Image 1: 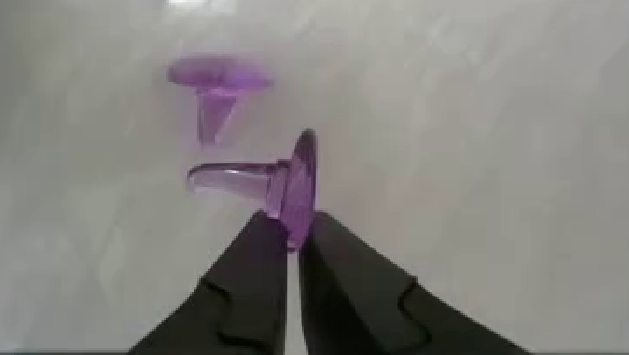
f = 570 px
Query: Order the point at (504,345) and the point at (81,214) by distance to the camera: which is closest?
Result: The point at (504,345).
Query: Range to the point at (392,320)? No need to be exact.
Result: I'd say 68 mm.
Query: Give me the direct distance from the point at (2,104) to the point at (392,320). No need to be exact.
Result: Looks like 94 mm.
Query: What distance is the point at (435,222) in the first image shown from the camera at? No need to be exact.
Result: I'd say 176 mm.
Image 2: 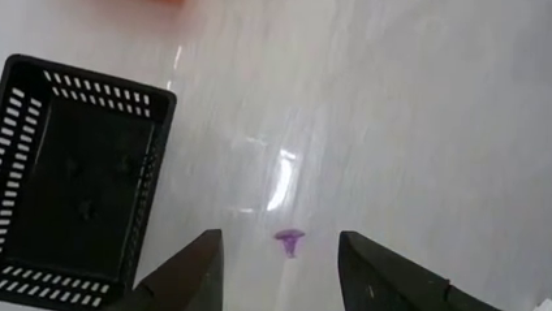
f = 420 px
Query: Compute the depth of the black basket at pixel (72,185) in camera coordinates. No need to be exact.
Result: Approximately 307 mm.
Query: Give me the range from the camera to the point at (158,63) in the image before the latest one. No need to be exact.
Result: It's roughly 125 mm from the lens.
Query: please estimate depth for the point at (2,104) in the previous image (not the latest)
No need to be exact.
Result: It's about 114 mm away.
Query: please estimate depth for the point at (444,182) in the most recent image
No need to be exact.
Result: About 378 mm from the camera.
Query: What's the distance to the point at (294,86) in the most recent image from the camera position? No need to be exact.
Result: Roughly 360 mm from the viewpoint.
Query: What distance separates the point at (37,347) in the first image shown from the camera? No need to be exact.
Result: About 135 mm.
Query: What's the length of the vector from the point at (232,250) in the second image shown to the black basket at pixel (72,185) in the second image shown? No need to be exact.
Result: Roughly 133 mm in a straight line.
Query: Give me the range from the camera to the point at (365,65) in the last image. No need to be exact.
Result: Maybe 375 mm.
